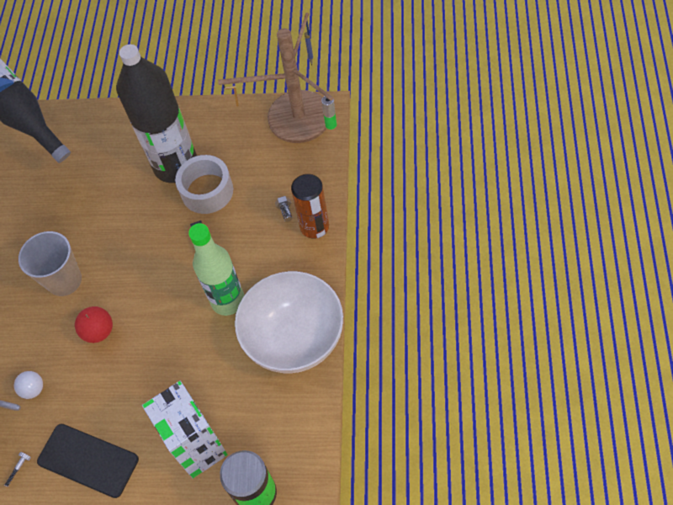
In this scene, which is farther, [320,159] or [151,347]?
[320,159]

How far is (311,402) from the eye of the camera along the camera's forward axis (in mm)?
1412

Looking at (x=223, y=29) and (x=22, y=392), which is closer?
(x=22, y=392)

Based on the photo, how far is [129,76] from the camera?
1.415 metres

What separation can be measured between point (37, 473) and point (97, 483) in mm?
105

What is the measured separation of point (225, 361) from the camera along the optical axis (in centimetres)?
145.9

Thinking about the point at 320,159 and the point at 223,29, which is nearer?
the point at 320,159

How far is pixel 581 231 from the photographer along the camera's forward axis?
2.210m

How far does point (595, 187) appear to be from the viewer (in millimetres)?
2270

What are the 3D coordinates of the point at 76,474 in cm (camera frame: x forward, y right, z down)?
(137.7, -40.9, 34.8)

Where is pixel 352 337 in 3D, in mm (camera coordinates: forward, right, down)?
(2119, 38, 204)

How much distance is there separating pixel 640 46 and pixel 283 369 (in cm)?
164.7

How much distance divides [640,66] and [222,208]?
1422 mm

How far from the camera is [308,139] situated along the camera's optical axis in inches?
65.22

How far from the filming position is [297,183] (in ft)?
4.789

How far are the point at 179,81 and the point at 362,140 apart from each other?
0.583 meters

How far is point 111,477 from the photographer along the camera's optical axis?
137.0 cm
